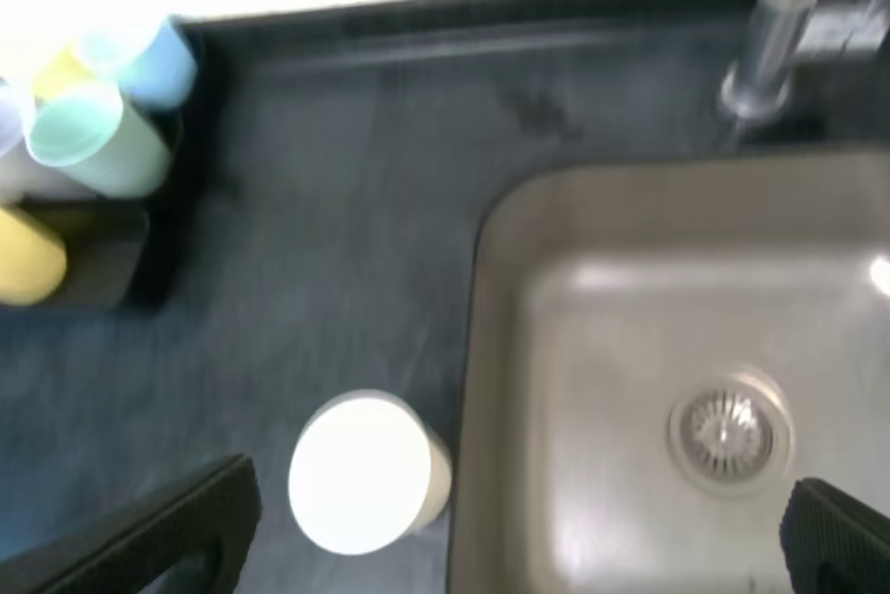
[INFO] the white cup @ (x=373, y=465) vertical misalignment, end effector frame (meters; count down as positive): 0.132
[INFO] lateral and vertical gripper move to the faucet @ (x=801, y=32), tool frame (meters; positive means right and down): [0.181, -0.065]
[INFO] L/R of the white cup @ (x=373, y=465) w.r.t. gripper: left
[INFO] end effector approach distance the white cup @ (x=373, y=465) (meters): 0.140
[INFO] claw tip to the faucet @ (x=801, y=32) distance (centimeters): 39.0
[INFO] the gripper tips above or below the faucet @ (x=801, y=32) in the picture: below
